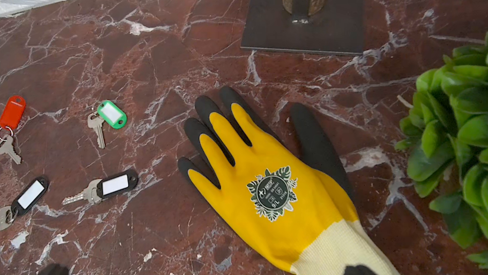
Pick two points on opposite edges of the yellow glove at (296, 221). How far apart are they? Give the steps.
True size ≈ 9.9 cm
Edge pixels: (261, 254), (346, 177)
Size in the image = √((346 − 261)² + (254 − 177)²) = 115 px
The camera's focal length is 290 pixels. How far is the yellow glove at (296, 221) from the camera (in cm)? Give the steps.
Distance from the camera = focal length × true size / size in the image = 290 × 9.9 / 115 = 25.0 cm
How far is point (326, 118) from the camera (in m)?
0.308
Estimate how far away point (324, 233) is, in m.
0.232
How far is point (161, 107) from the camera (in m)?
0.362
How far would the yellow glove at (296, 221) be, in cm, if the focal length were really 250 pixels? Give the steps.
Distance from the camera = focal length × true size / size in the image = 250 × 9.9 / 115 = 21.5 cm
